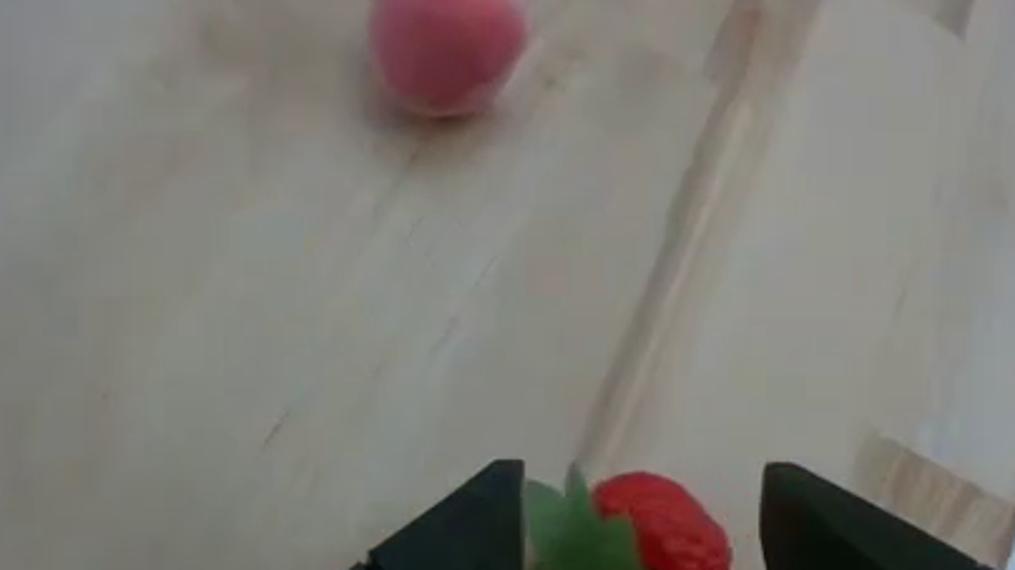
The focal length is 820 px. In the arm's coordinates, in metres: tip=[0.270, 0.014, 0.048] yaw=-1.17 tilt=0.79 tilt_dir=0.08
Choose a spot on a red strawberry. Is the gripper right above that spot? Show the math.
Red strawberry: at (664, 553)
Spot straight below the gripper: (601, 521)
Offset right in the image ≈ 0.010 m
Offset up in the image ≈ -0.005 m
Image right, in the arm's axes = (cos(yaw), sin(yaw)) = (cos(-1.17), sin(-1.17)) = (0.390, -0.921)
Image up, in the arm's axes = (-sin(yaw), cos(yaw)) = (0.921, 0.390)
Move = offset right × image right + offset up × image up = 0.010 × (0.390, -0.921) + (-0.005) × (0.921, 0.390) = (-0.001, -0.011) m
New position = tip + move = (0.270, 0.014) + (-0.001, -0.011) = (0.269, 0.003) m
Distance to move = √((-0.001)² + (-0.011)²) = 0.011 m
Lined up (within 0.02 m)? 0.011 < 0.02, so yes
